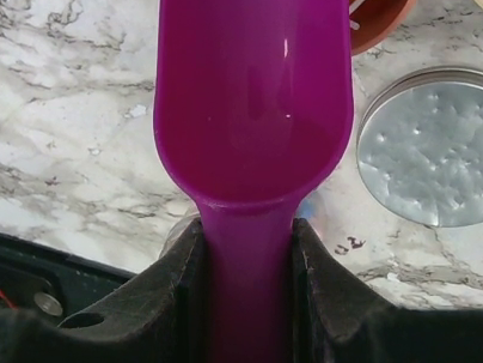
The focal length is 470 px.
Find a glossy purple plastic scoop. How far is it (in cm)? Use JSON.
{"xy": [255, 85], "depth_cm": 15.2}
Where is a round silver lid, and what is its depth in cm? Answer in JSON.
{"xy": [448, 139], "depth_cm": 21.7}
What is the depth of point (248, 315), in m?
0.12
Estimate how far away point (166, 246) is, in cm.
33.6
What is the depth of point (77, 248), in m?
0.38
